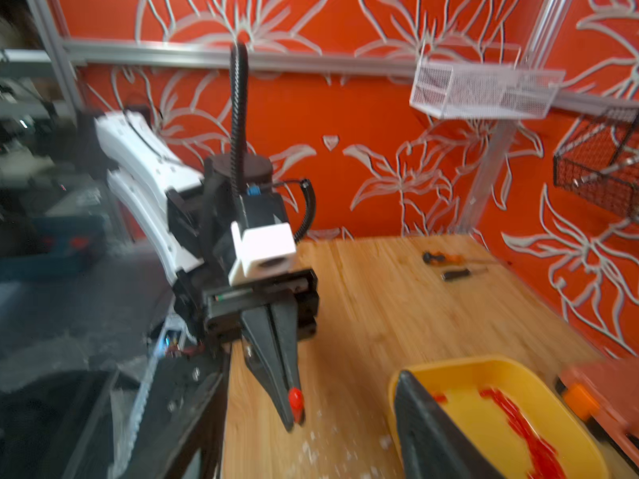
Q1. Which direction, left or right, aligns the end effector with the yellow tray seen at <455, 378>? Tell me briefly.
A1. Should be right.

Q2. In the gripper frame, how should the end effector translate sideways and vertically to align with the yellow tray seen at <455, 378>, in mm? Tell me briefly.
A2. Go 232 mm right and 300 mm down.

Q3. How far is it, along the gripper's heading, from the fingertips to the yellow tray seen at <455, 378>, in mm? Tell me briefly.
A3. The yellow tray seen at <455, 378> is 229 mm ahead.

